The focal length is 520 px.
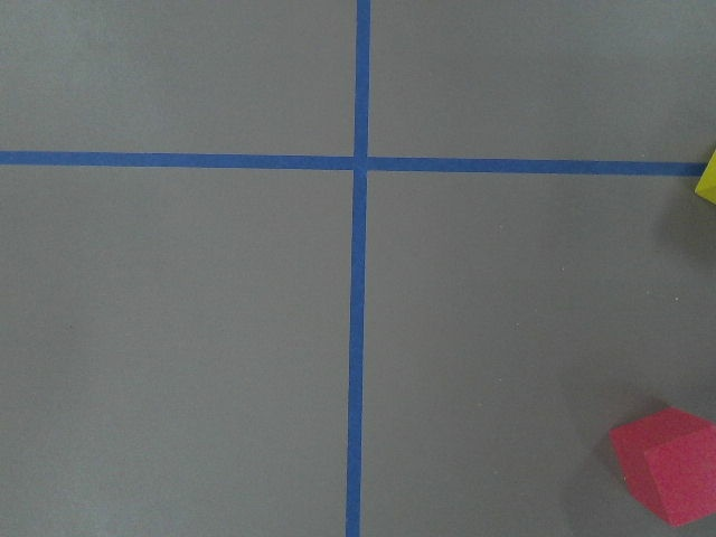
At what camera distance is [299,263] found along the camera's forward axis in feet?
1.24

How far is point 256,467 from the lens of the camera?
37.4cm

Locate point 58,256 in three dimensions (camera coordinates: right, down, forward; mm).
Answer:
(-220, -10, 382)

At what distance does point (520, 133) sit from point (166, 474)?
357 millimetres

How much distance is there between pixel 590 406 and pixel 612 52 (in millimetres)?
258

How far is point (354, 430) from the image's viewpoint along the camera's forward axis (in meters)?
0.37

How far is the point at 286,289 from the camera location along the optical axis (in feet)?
1.24

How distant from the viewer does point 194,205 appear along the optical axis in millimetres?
381

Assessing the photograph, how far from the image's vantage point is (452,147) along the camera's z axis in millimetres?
379

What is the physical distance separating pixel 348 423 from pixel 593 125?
0.28 meters

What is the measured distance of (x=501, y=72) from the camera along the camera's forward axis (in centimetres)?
38.0

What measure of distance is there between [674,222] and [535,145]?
114 mm

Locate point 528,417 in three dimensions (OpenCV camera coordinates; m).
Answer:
(0.122, 0.105, 0.371)

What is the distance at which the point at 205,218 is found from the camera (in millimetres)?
381

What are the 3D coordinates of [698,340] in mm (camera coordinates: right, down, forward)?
(244, 50, 370)

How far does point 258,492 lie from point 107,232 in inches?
8.65

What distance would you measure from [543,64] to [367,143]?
14.1 centimetres

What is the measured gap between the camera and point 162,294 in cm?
38.0
